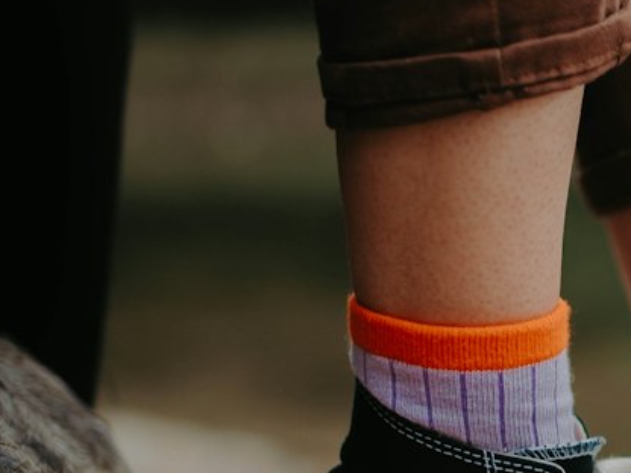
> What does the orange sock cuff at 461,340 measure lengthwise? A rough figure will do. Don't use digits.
eighty millimetres
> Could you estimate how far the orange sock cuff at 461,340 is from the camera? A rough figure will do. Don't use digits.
one thousand seventeen millimetres
